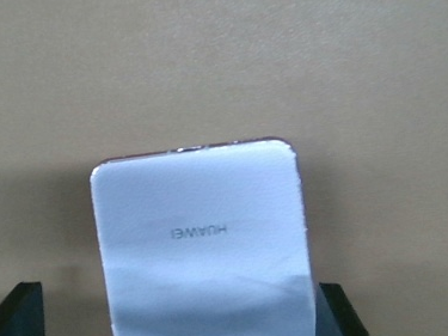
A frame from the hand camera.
(1) In the wrist view, how should the gripper be shifted to sit in line with the lilac phone seen at <203, 263>?
Solution: Right: 0.8 cm and up: 1.1 cm
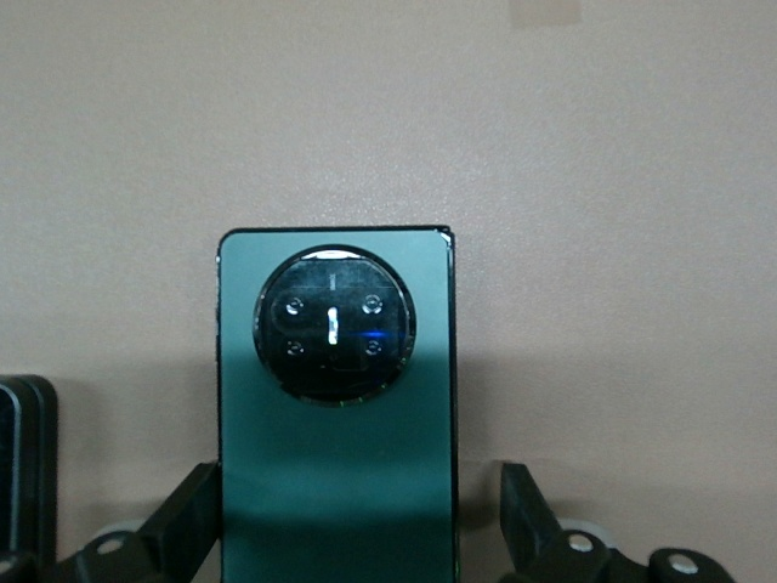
(2) In the wrist view, how should the gripper be shifted to sit in line with the dark-green phone seen at <335, 413>?
(a) left: 0.5 cm and down: 3.3 cm
(b) left: 0.5 cm and up: 3.3 cm
Solution: (b)
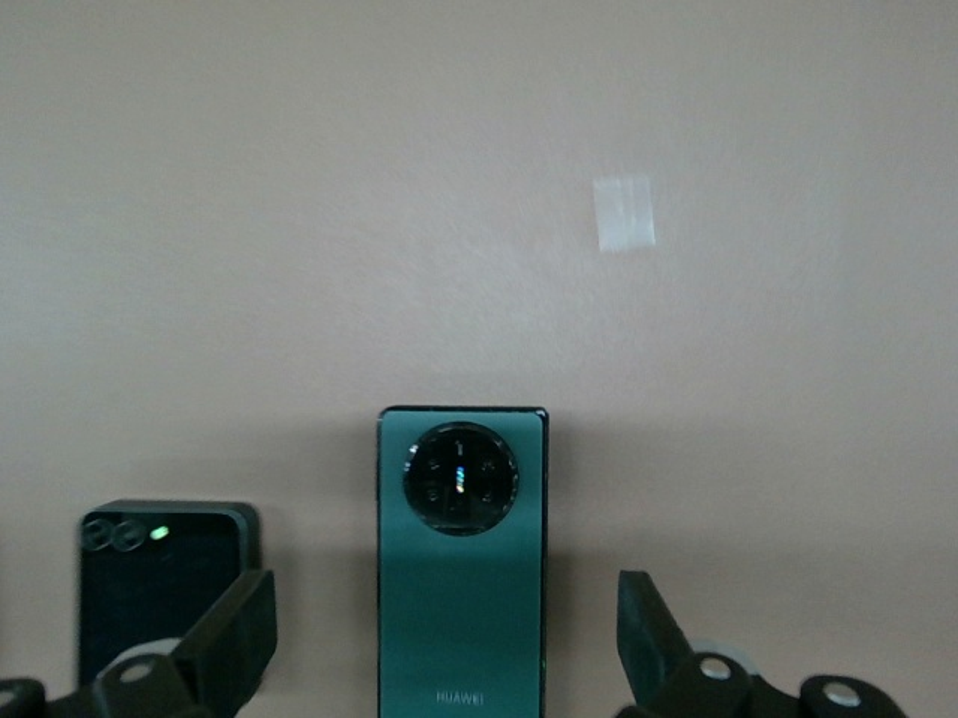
(3) In the wrist view, how should the gripper be shifted to sit in line with the small black phone seen at <151, 591>?
(a) left: 12.6 cm and down: 3.7 cm
(b) left: 12.6 cm and up: 3.7 cm
(c) right: 12.6 cm and down: 3.7 cm
(d) right: 12.6 cm and up: 3.7 cm
Solution: (a)
